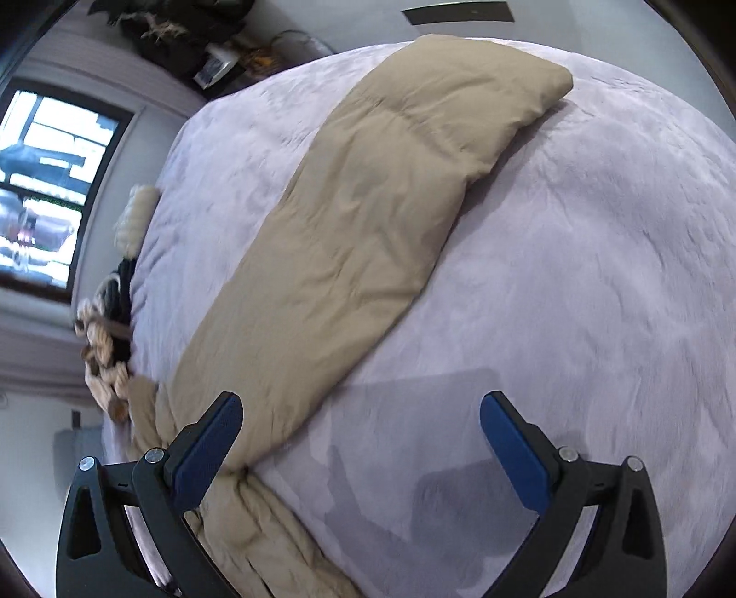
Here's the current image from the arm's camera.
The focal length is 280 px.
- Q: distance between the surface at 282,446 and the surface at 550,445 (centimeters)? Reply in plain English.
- Close to 19.6 cm.
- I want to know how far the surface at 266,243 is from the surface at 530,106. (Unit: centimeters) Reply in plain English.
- My estimate is 20.8 cm.
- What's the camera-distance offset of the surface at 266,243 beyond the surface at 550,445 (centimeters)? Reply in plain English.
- Close to 15.5 cm.
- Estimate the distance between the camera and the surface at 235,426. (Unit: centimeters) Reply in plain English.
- 9.3 cm.
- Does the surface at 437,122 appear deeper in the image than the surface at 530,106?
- yes
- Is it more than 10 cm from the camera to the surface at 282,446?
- yes
